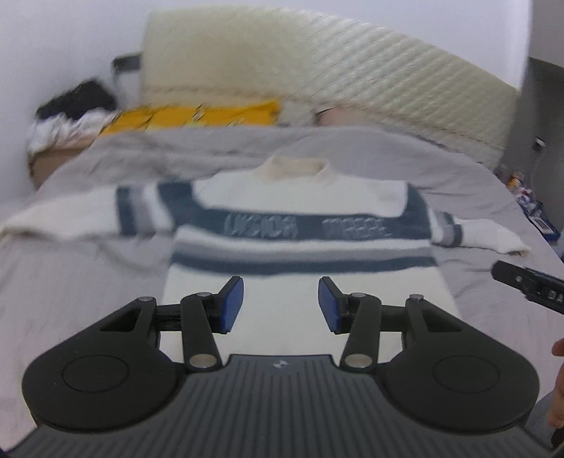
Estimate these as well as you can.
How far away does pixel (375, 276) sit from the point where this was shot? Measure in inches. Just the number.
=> 17
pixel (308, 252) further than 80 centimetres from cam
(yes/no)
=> no
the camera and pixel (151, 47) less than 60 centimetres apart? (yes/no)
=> no
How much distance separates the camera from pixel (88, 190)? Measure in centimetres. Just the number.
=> 54
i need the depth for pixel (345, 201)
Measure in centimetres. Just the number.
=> 63
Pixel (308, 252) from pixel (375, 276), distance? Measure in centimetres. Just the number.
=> 12
